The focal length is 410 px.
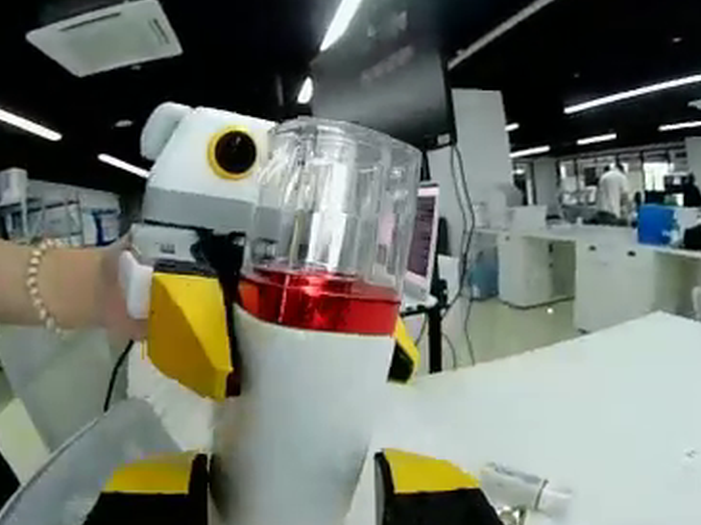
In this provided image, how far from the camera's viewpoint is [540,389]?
0.66 m

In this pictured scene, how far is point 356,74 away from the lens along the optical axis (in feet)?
2.95

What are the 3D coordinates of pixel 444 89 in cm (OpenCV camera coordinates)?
(16.8, -29.3, 64.0)

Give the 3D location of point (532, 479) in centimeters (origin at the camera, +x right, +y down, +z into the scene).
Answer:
(21.6, 23.9, 38.0)

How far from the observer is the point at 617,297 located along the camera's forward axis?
2.39 meters

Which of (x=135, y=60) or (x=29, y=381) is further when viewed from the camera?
(x=135, y=60)

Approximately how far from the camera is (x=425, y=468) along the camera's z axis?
0.313 feet

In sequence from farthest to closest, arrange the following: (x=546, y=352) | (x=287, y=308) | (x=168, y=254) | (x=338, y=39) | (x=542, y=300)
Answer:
(x=542, y=300) > (x=338, y=39) > (x=546, y=352) > (x=168, y=254) > (x=287, y=308)

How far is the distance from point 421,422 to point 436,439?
0.189 ft

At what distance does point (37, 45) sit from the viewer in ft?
6.28

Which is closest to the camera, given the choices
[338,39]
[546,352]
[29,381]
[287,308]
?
[287,308]

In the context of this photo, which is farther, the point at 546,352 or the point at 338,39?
the point at 338,39

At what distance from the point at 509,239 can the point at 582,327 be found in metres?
1.26

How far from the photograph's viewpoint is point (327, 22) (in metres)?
2.99

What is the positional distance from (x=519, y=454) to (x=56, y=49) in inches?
130.66

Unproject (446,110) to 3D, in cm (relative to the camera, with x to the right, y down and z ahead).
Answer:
(16.8, -25.6, 64.4)

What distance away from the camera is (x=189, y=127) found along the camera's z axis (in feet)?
0.61

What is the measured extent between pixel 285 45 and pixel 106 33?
1677 millimetres

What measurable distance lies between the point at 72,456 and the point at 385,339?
1.064 feet

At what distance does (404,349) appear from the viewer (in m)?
0.12

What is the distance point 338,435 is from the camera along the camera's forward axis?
0.308ft

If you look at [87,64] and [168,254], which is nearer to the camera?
[168,254]
